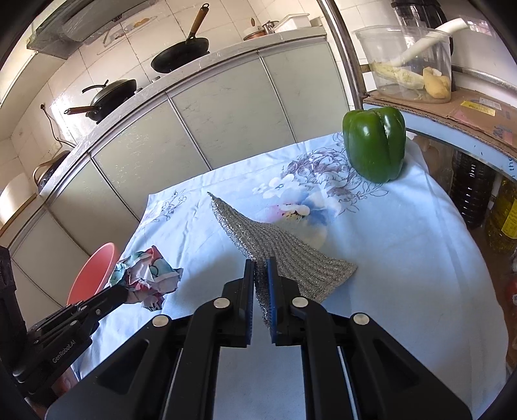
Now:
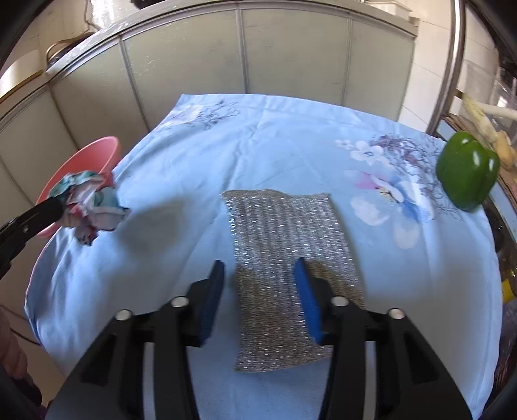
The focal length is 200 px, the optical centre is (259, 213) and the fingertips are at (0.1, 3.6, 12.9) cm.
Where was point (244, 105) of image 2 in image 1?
[189, 190]
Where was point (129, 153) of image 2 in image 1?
[122, 254]
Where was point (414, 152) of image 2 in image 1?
[323, 159]
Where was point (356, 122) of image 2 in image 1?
[269, 163]
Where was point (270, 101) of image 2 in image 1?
[205, 179]
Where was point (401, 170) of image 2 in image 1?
[310, 184]
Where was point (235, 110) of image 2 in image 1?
[183, 197]
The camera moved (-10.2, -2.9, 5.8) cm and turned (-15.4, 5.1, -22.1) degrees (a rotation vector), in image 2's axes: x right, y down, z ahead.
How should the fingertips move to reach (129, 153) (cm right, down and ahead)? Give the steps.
Match in image 1: (122, 254)
Lens distortion: too large to triangulate
Depth by eye ≈ 23.0 cm
Right of the camera ≈ -18.3 cm
Down from the camera ≈ -8.5 cm
From the fingertips = (right, down, depth) - fingertips = (-18.3, -8.5, 23.0) - (0.1, 3.6, 12.9) = (-18.4, -12.1, 10.1) cm
Would the fingertips close on that exact spot? no
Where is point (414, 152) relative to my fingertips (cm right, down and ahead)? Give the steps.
Match in image 1: (323, 159)
Lens distortion: too large to triangulate
Depth by eye ≈ 20.2 cm
Right of the camera ≈ 21.2 cm
Down from the camera ≈ -8.4 cm
From the fingertips = (right, down, depth) - fingertips = (21.2, -8.4, 20.2) - (0.1, 3.6, 12.9) = (21.1, -12.0, 7.3) cm
Would the fingertips close on that exact spot? no
